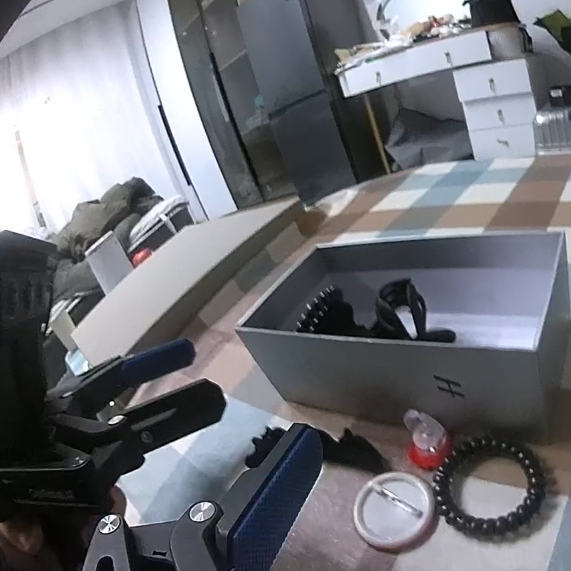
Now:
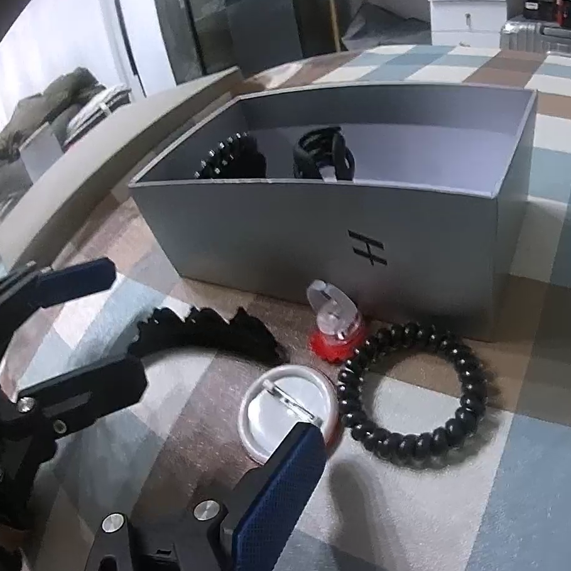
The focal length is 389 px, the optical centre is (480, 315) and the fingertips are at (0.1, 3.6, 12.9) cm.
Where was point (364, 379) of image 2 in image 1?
[453, 480]
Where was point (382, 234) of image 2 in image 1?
[458, 377]
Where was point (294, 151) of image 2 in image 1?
[376, 302]
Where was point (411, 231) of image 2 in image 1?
[480, 375]
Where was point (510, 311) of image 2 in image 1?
[561, 418]
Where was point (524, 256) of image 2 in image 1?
out of view
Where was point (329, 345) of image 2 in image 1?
[423, 456]
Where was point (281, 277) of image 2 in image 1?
[379, 406]
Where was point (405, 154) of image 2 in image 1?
[466, 292]
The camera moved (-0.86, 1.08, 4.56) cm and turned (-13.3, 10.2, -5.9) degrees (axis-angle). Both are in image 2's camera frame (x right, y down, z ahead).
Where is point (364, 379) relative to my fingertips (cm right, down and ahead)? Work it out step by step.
Match in image 1: (453, 480)
Lens distortion: too large to triangulate
Estimated depth ~ 13.7 cm
Right of the camera ~ -4.3 cm
Down from the camera ~ 2.3 cm
Offset = (right, down, depth) - fingertips = (-4.3, 2.3, 13.7) - (0.1, 3.6, 12.9) = (-4.4, -1.3, 0.8) cm
Is that point where the fingertips would close? maybe
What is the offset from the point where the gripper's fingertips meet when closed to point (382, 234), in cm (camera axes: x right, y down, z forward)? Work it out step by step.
Match in image 1: (458, 377)
Lens distortion: too large to triangulate
Estimated depth ~ 11.7 cm
Right of the camera ~ -3.1 cm
Down from the camera ~ -2.5 cm
Offset = (right, down, depth) - fingertips = (-3.1, -2.5, 11.7) - (0.1, 3.6, 12.9) = (-3.2, -6.1, -1.2) cm
Is that point where the fingertips would close? no
